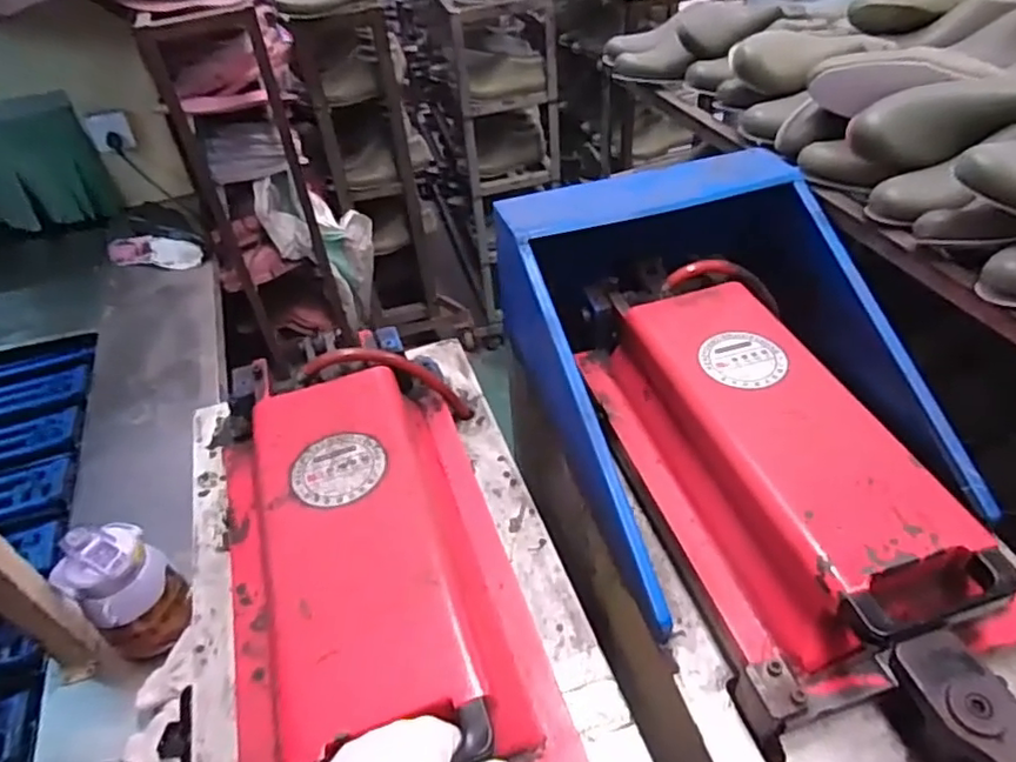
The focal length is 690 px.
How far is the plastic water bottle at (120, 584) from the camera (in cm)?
84.9
